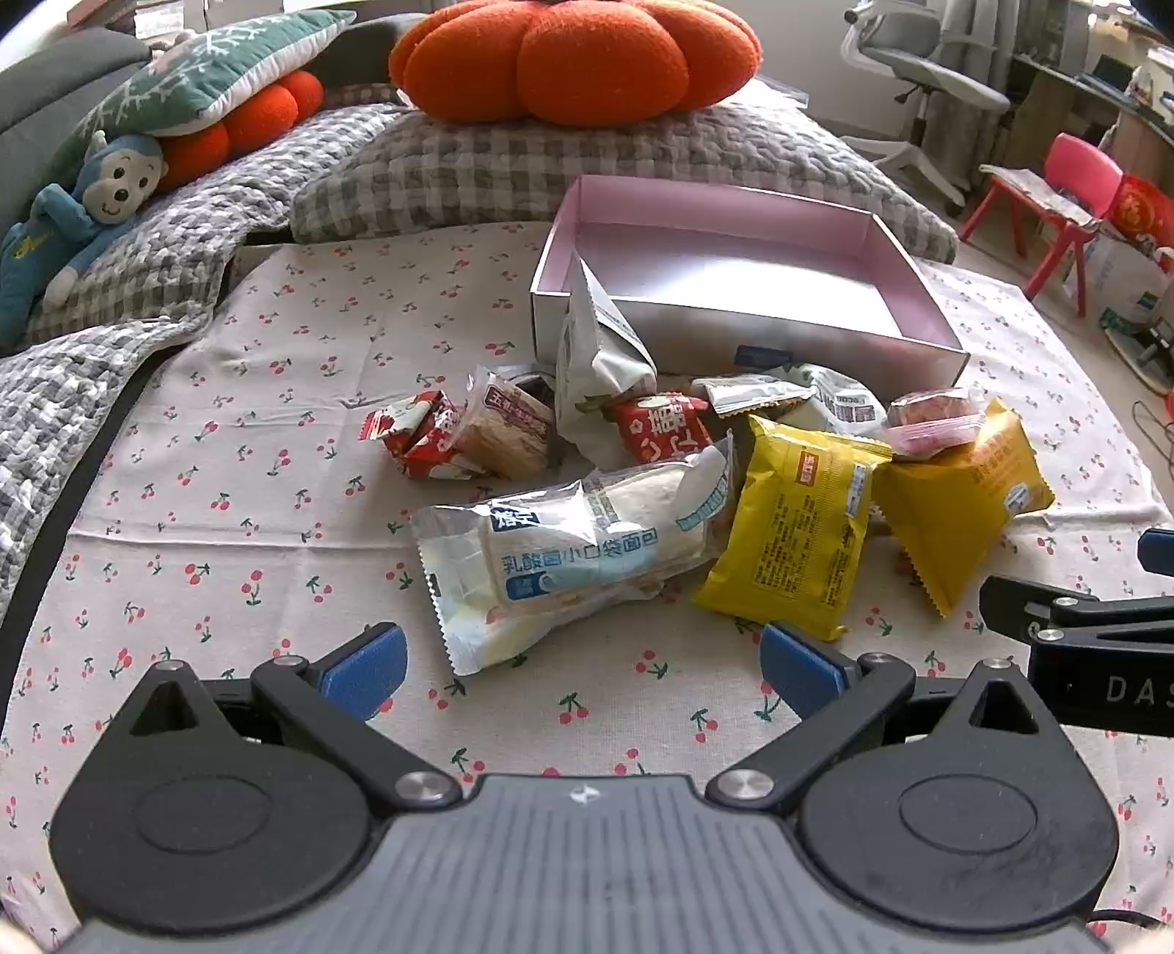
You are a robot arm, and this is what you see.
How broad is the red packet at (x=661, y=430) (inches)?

~1.4 inches

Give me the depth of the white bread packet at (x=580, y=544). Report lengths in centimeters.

~19.0 centimeters

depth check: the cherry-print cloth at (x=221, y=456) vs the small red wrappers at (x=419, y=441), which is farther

the cherry-print cloth

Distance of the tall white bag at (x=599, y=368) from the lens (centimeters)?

~19.8 centimeters

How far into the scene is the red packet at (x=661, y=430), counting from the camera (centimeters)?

~21.3 centimeters

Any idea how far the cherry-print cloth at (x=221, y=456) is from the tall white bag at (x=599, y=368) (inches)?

~9.2 inches

